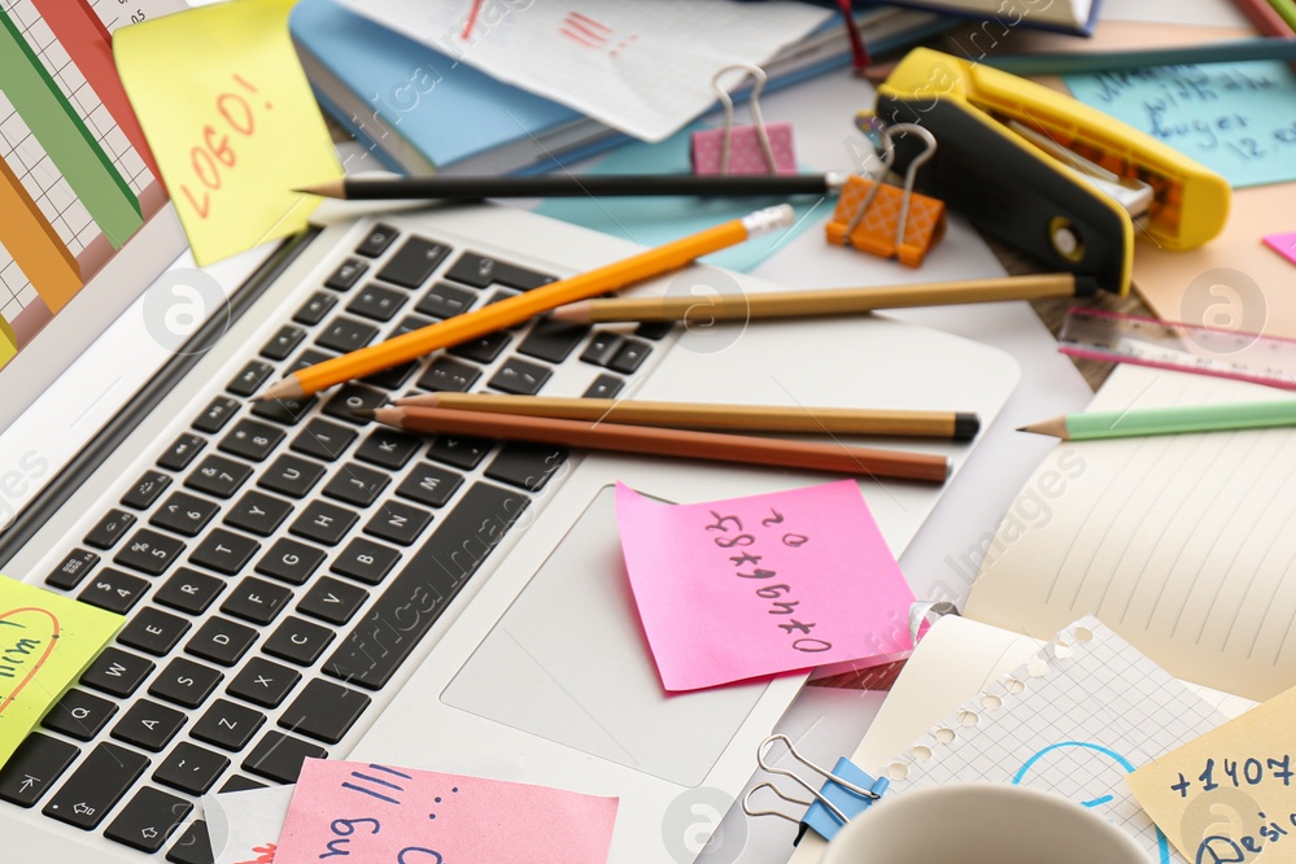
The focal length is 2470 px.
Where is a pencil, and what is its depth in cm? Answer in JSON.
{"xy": [670, 443], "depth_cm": 69.4}
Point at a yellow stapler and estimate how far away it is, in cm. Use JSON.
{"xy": [1051, 169], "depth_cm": 74.6}
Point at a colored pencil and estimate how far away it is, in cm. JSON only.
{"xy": [712, 415], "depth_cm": 70.2}
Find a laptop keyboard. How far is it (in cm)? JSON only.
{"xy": [289, 554], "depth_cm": 67.8}
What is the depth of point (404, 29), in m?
0.849
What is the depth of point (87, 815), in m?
0.619
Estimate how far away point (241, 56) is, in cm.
77.9
